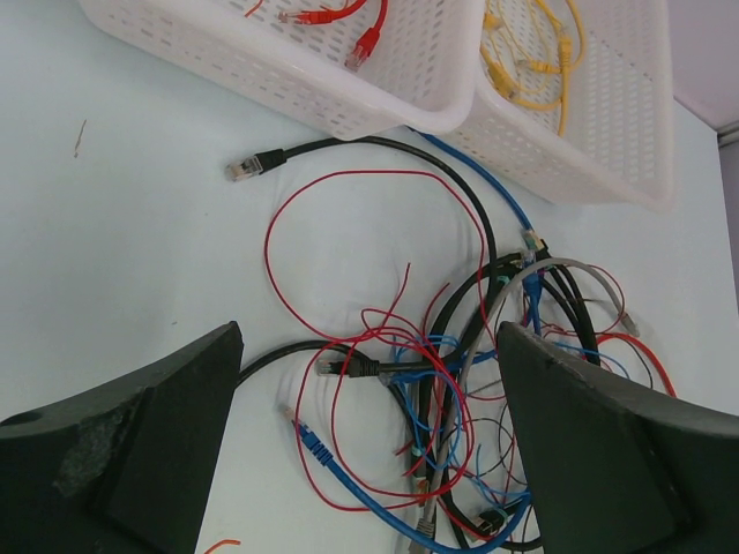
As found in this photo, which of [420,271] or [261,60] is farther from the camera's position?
[420,271]

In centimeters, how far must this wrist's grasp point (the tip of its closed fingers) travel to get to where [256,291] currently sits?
17.4

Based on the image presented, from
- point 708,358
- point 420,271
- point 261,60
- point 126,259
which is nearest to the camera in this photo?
point 261,60

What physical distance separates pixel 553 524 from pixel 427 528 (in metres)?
0.246

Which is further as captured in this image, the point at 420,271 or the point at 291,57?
the point at 420,271

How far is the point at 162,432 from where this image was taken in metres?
0.093

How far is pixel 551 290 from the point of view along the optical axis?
436 mm

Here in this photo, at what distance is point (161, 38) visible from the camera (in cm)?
26.9

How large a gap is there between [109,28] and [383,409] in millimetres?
310

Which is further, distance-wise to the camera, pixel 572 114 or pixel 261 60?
pixel 572 114

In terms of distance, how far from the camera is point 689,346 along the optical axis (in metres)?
0.590

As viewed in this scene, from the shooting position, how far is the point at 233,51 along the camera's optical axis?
25.5 centimetres

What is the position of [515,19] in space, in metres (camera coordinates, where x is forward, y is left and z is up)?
(0.510, -0.162, 0.298)

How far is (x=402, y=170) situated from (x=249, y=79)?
14.8 cm

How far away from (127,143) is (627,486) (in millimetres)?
307

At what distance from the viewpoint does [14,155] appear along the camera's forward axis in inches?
9.76

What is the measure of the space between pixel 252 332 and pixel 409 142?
0.712 ft

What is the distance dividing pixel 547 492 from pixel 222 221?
25.7cm

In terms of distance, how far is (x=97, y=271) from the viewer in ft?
0.848

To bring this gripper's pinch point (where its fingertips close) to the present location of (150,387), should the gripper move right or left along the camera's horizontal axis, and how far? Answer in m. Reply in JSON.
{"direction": "left", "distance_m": 0.044}

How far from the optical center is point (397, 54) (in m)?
0.354

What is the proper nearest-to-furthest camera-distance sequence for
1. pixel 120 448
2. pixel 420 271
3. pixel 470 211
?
pixel 120 448, pixel 420 271, pixel 470 211

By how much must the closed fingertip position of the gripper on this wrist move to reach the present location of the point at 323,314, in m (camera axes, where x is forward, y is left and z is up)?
(0.178, 0.034, -0.007)

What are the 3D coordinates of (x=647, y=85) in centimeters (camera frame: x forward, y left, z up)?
(46.8, -28.7, 20.4)

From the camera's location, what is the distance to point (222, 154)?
309 mm

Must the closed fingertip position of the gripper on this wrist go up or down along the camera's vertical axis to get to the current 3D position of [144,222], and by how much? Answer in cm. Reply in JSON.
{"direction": "up", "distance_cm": 5.4}

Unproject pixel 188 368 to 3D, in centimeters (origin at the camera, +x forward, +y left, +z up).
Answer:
(10.7, 4.4, -2.1)
